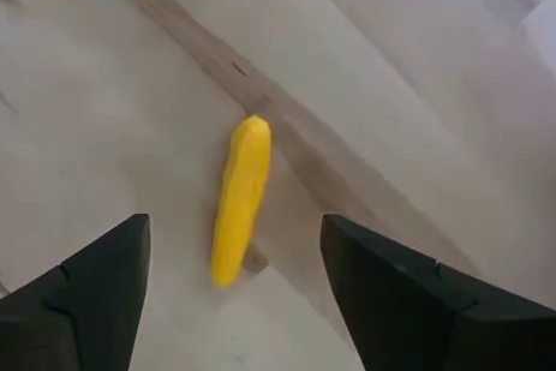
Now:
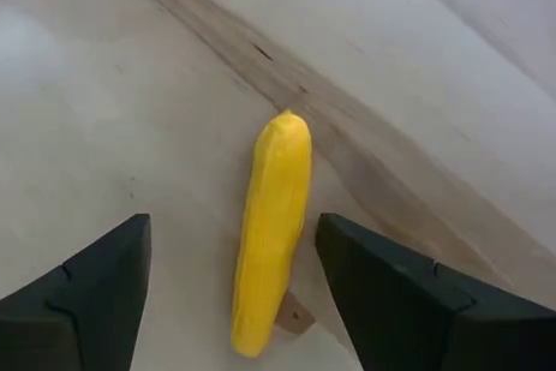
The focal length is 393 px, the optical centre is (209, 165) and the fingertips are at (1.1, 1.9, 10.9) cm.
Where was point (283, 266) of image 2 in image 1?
[249, 226]
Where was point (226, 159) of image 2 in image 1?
[208, 147]
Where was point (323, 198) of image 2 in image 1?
[276, 177]
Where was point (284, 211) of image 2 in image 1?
[251, 188]
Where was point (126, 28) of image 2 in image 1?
[133, 44]
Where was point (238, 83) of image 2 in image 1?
[218, 90]
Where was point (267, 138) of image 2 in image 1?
[240, 135]
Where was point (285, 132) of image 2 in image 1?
[253, 131]
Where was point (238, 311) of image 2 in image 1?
[216, 257]
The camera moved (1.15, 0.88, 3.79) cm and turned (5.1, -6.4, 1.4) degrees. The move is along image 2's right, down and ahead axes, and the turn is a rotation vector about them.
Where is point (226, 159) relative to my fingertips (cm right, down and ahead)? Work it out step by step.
In image 1: (208, 147)
Lens distortion: small
Without the rotation = (208, 147) rotated by (-5.1, 6.4, -1.4) degrees = (252, 182)
Shift in x = 252 - 226 = 26 px
Pixels from centre = 252 - 209 = 43 px
Depth = (focal length · move right - pixels from centre · move ahead) / shift = (393 · 1.15 - 43 · 3.79) / 26 = (451.95 - 162.97) / 26 = 288.98 / 26 = 11.1 cm
Right of the camera = (x - centre x) · depth / focal length = (226 - 209) · 11.1 / 393 = 0.5 cm
Down from the camera = (y - centre y) · depth / focal length = (159 - 165) · 11.1 / 393 = -0.2 cm
Offset = (right, down, depth) - fingertips = (0.5, -0.2, 11.1) - (1.1, 1.9, 10.9) = (-0.6, -2.1, 0.2) cm
Would the fingertips close on that exact spot? no
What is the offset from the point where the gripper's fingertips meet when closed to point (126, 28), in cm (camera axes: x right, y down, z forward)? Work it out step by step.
In image 1: (133, 44)
Lens distortion: small
Without the rotation = (133, 44) rotated by (-5.1, 6.4, -1.4) degrees = (177, 84)
Shift in y = 84 - 28 = 56 px
Pixels from centre = 84 - 165 = -81 px
Depth = (focal length · move down - pixels from centre · move ahead) / shift = (393 · 0.88 - (-81) · 3.79) / 56 = (345.84 - (-306.99)) / 56 = 652.83 / 56 = 11.7 cm
Right of the camera = (x - centre x) · depth / focal length = (126 - 209) · 11.7 / 393 = -2.5 cm
Down from the camera = (y - centre y) · depth / focal length = (28 - 165) · 11.7 / 393 = -4.1 cm
Offset = (right, down, depth) - fingertips = (-2.5, -4.1, 11.7) - (1.1, 1.9, 10.9) = (-3.6, -6.0, 0.8) cm
Would the fingertips close on that exact spot? no
